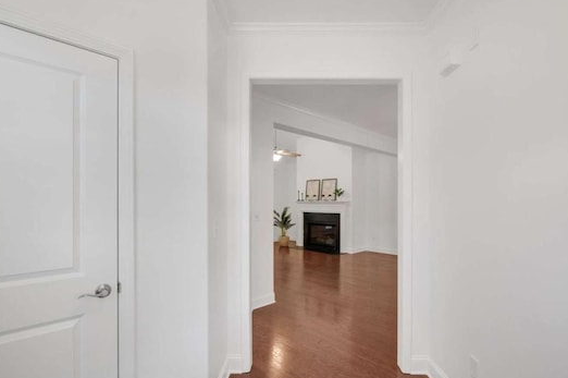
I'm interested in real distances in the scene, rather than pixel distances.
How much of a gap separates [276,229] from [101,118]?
25.2 ft

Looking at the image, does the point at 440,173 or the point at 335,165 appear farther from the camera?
the point at 335,165

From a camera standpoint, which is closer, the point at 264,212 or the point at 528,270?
the point at 528,270

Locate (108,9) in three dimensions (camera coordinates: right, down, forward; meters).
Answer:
(-0.86, -0.88, 1.32)

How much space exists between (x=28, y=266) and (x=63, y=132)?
59cm

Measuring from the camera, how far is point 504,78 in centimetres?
130

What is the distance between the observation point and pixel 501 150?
1317mm

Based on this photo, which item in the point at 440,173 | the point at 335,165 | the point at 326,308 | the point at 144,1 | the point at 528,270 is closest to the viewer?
the point at 528,270

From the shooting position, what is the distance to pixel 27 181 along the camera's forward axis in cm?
109

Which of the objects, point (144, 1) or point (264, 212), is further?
point (264, 212)

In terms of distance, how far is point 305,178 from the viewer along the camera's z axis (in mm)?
7654

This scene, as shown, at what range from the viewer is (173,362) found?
139 centimetres

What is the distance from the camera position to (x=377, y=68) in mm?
2043

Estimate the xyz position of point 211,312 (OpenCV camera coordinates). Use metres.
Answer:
(-0.45, 0.78, 1.59)

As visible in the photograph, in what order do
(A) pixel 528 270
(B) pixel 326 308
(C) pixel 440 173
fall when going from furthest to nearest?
(B) pixel 326 308 > (C) pixel 440 173 > (A) pixel 528 270

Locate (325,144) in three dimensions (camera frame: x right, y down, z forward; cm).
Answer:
(119, -122, 718)

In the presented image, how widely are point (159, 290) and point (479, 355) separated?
1.85m

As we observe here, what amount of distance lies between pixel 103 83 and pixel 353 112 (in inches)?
147

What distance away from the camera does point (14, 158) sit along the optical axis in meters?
1.07

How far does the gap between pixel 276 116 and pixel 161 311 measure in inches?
110

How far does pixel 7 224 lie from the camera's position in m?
1.05

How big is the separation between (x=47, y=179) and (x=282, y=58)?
169 cm

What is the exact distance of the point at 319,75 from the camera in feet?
6.70
